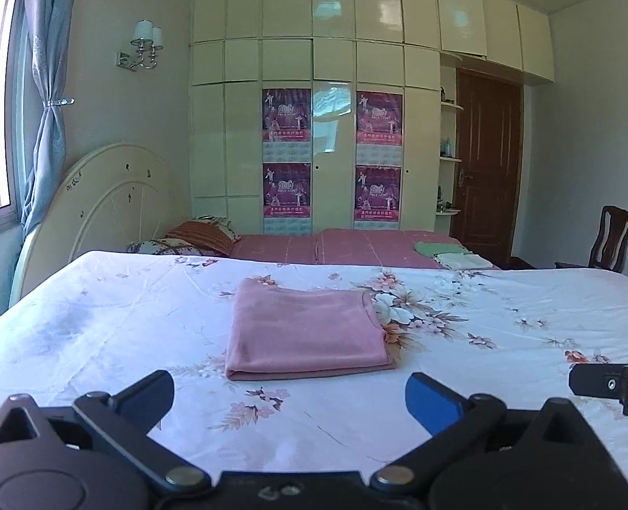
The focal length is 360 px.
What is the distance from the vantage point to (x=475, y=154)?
3.201 metres

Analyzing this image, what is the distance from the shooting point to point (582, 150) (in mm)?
2406

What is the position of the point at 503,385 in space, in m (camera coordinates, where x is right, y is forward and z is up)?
(0.274, 0.436, -0.177)

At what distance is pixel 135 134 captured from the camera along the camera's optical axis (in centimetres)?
170.8

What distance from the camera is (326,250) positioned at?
6.555ft

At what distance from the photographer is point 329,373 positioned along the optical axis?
0.465 metres

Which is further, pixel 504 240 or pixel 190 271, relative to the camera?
pixel 504 240

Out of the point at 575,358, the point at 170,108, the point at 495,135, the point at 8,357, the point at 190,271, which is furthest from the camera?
the point at 495,135

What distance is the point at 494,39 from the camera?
99.58 inches

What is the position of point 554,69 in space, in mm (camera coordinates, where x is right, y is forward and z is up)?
(2381, 2604, 1909)

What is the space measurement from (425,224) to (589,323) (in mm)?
2446

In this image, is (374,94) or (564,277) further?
(374,94)

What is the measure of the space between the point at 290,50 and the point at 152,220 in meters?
1.700

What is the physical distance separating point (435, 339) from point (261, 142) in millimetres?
2463

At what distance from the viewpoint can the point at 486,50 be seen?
2548 mm

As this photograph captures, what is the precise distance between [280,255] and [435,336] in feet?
4.955

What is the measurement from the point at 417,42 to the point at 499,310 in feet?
8.807

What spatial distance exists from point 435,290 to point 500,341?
9.32 inches

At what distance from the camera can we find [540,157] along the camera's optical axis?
3.041m

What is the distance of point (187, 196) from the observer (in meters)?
2.667

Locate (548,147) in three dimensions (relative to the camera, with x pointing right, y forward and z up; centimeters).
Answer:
(232.4, 289.8, 112.7)

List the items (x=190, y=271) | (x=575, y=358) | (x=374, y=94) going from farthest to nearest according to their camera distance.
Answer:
(x=374, y=94) > (x=190, y=271) > (x=575, y=358)

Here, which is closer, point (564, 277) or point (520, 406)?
point (520, 406)
